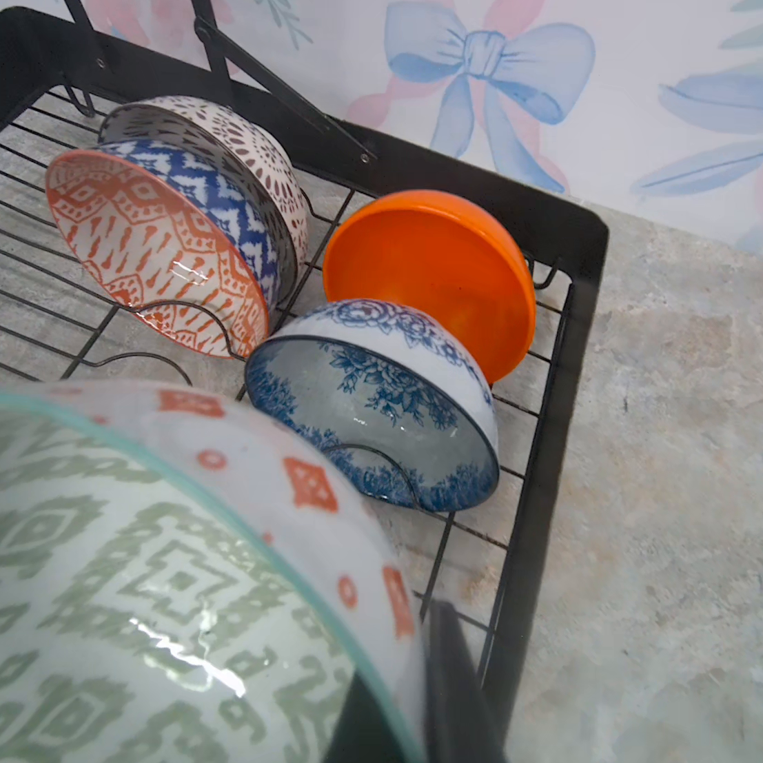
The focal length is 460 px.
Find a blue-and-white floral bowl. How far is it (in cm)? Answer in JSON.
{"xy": [362, 372], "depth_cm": 24.7}
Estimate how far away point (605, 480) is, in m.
0.280
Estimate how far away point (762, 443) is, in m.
0.301
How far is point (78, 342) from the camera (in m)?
0.282
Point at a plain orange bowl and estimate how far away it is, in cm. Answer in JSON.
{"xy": [422, 251], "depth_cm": 23.8}
